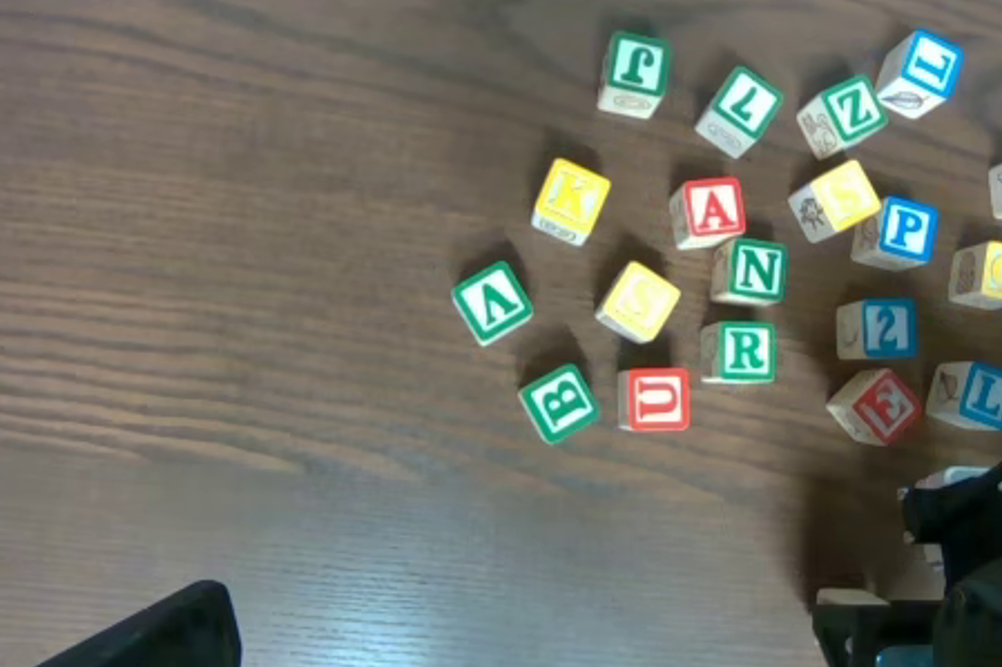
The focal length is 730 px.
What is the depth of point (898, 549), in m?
0.407
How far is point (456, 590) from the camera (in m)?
0.373
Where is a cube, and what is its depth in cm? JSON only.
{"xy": [920, 70], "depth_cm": 38.7}
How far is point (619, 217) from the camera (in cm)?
39.3
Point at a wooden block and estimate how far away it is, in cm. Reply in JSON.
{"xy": [875, 411], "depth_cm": 37.7}
